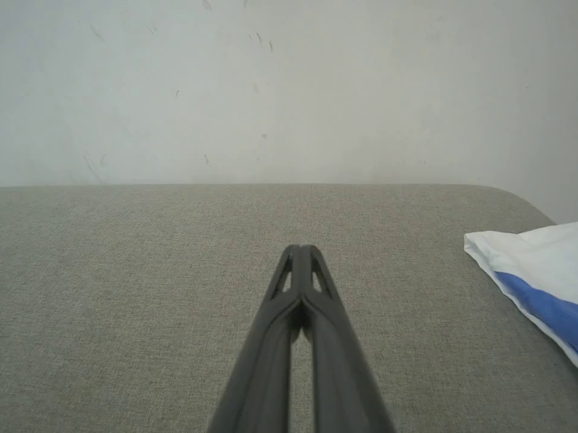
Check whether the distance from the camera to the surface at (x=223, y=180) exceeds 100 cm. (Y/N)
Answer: N
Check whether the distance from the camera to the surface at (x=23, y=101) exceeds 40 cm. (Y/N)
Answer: Y
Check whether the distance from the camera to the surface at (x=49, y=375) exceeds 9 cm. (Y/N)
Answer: Y
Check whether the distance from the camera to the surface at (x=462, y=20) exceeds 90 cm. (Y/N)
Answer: N
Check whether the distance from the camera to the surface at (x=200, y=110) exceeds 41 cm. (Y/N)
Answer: Y
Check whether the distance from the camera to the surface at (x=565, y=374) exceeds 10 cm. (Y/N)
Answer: Y
